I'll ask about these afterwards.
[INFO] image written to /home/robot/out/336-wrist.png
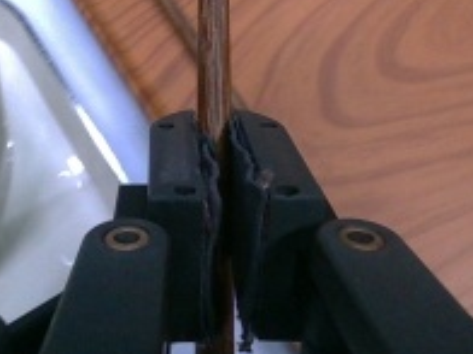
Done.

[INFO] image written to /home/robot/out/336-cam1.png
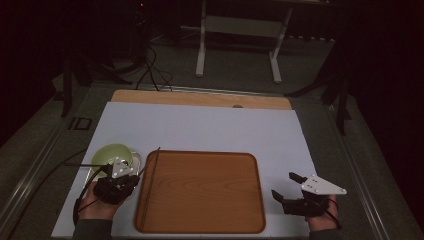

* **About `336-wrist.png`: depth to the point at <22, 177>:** 17 cm
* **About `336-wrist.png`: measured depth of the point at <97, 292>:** 6 cm
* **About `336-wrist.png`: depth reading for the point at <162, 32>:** 18 cm
